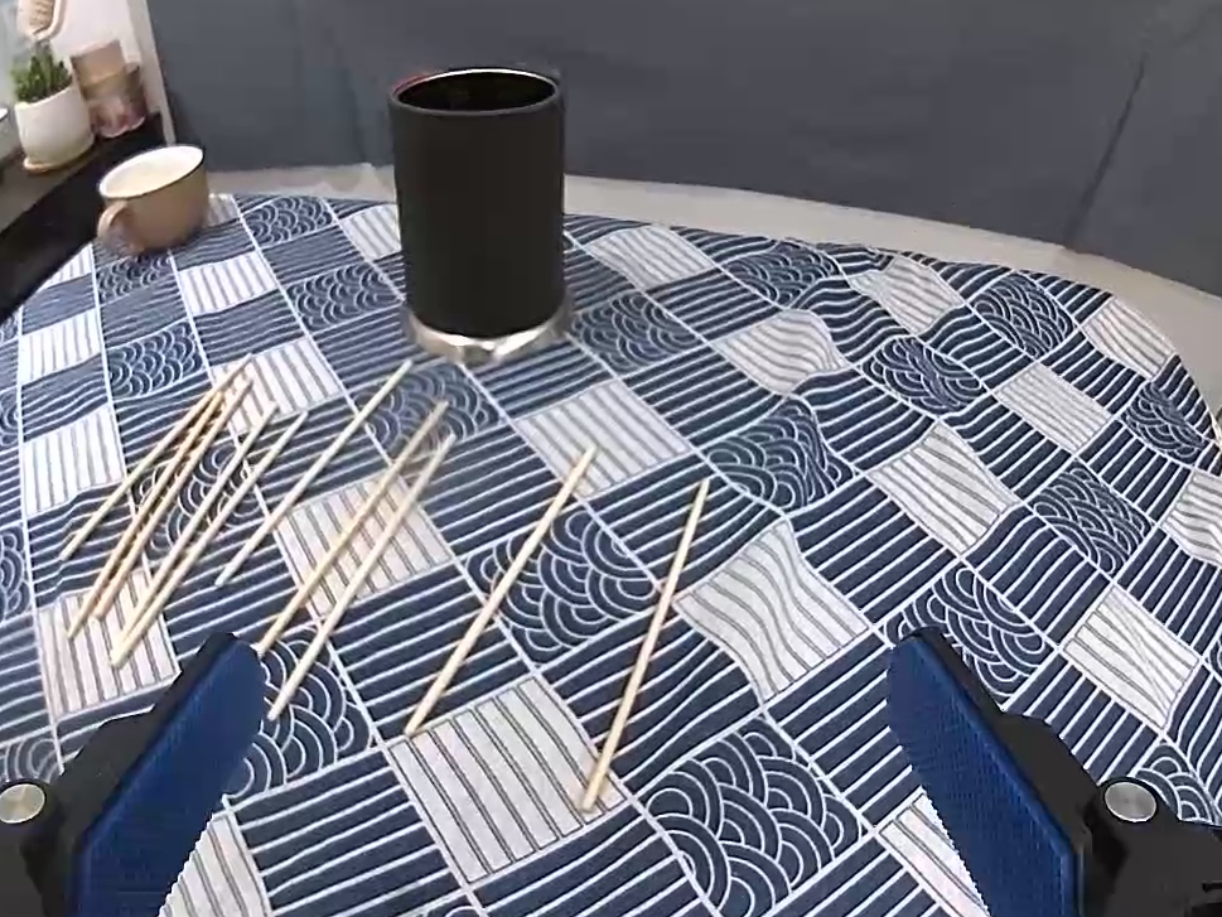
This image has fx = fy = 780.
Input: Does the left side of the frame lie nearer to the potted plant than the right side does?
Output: Yes.
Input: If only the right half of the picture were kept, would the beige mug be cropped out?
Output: Yes.
